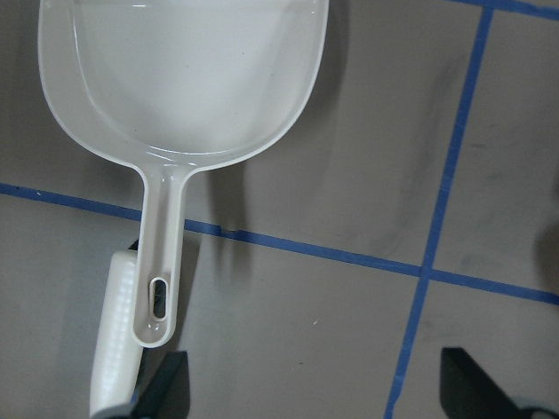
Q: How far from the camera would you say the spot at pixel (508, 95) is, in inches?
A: 12.6
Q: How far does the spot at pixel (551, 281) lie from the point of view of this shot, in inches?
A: 13.2
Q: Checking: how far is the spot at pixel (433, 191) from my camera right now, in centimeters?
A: 33.2
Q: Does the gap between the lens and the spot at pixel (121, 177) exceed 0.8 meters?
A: No.
